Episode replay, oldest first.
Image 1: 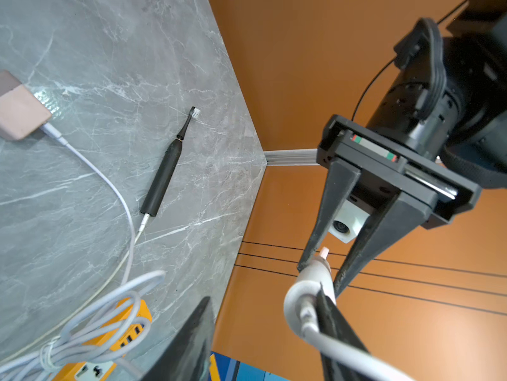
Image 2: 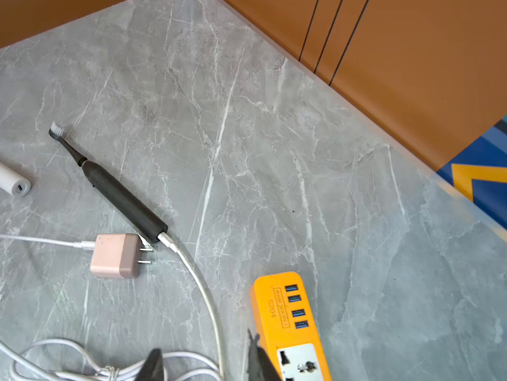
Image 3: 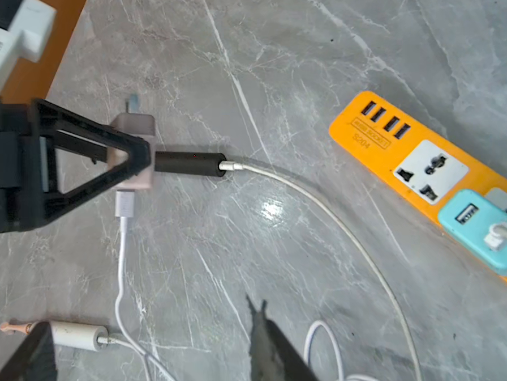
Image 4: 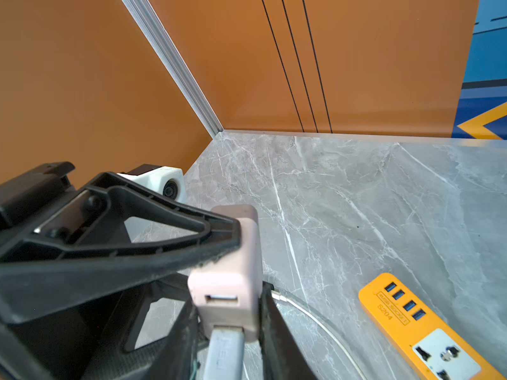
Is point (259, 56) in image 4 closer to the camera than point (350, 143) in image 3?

no

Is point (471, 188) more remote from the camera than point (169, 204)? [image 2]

yes

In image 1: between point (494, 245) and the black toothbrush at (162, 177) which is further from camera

point (494, 245)

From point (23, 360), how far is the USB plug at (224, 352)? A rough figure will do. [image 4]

7cm

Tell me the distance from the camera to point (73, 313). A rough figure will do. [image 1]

28cm

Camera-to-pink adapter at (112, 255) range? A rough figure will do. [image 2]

26cm

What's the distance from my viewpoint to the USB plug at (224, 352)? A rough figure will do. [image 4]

8cm

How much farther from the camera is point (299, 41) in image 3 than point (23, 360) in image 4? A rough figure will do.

36cm

